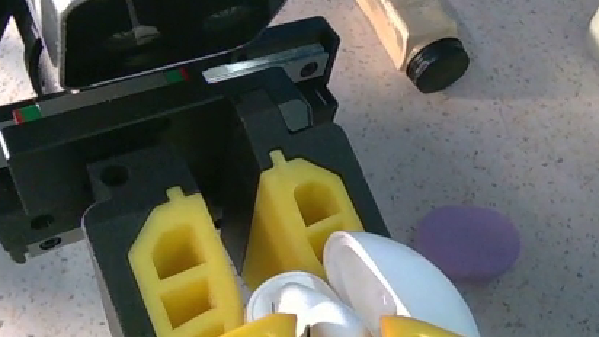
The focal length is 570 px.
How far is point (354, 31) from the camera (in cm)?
43.8
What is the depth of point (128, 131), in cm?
12.9
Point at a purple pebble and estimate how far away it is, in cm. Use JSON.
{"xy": [470, 243], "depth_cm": 32.5}
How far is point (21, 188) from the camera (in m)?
0.124
